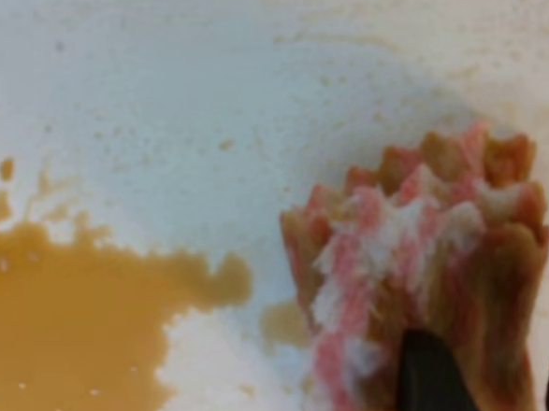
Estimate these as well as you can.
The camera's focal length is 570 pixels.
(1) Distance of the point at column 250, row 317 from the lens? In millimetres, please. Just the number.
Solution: 164
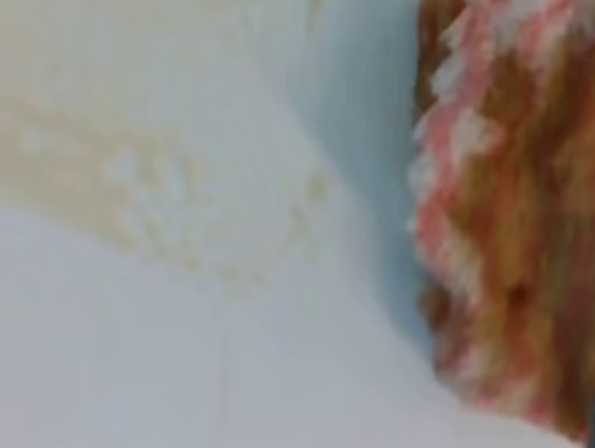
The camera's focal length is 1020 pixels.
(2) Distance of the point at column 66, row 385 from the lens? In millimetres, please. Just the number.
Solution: 253
